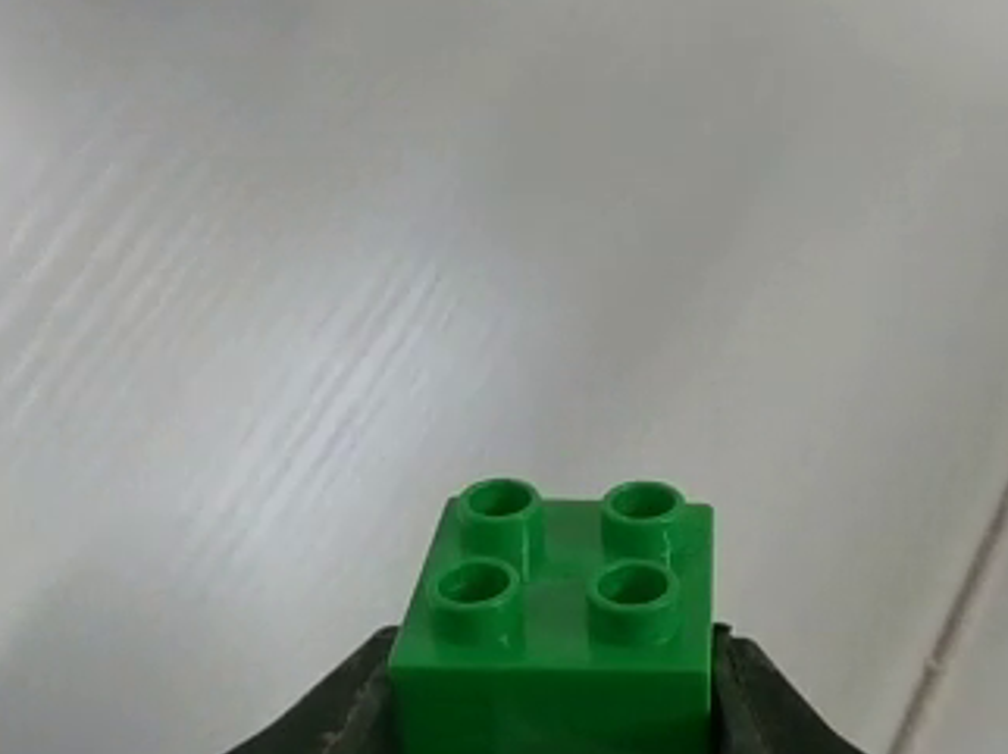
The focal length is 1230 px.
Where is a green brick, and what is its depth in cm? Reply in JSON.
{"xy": [558, 630], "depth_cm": 12.4}
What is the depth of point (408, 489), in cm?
25.5
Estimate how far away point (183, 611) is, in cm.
22.4
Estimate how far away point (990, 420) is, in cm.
40.5
